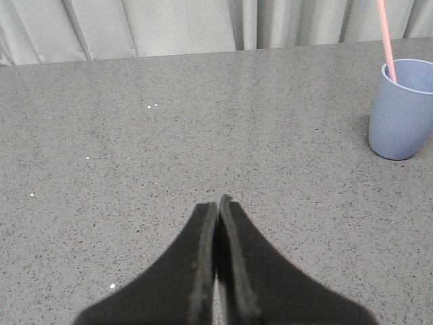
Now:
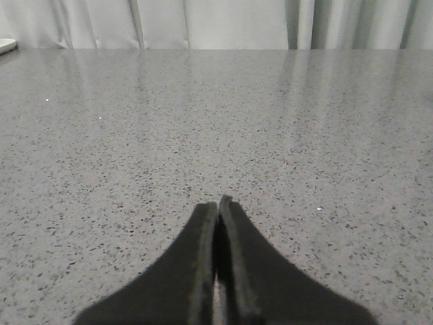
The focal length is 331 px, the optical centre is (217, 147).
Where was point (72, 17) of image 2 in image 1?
[9, 33]
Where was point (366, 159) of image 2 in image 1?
[292, 220]
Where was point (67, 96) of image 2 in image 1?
[25, 152]
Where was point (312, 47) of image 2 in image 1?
[258, 47]
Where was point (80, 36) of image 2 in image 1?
[20, 51]
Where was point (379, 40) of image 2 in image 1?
[319, 35]
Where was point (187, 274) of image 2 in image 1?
on the gripper
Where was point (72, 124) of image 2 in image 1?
[37, 197]
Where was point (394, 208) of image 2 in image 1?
hidden
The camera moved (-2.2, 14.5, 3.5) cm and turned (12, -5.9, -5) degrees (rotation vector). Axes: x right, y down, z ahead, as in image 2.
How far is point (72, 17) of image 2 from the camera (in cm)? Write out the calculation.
In image 1: (9, 33)
Lens distortion: small
Corrected for the turn = (9, 33) rotated by (-12, 5.9, 5) degrees = (69, 96)
Parallax in y = 96 - 17 = 79 px
Pixels from centre = 96 - 147 = -51 px
Depth = (focal length * move down - pixels from centre * move ahead) / parallax = (331 * 14.5 - (-51) * 3.5) / 79 = (4799.5 - (-178.5)) / 79 = 4978 / 79 = 63.0 cm
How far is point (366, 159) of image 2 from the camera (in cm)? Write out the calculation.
In image 1: (292, 220)
Lens distortion: small
Corrected for the turn = (292, 220) rotated by (-12, 5.9, 5) degrees = (325, 310)
Parallax in y = 310 - 159 = 151 px
Pixels from centre = 310 - 147 = 163 px
Depth = (focal length * move down - pixels from centre * move ahead) / parallax = (331 * 14.5 - 163 * 3.5) / 151 = (4799.5 - 570.5) / 151 = 4229 / 151 = 28.0 cm
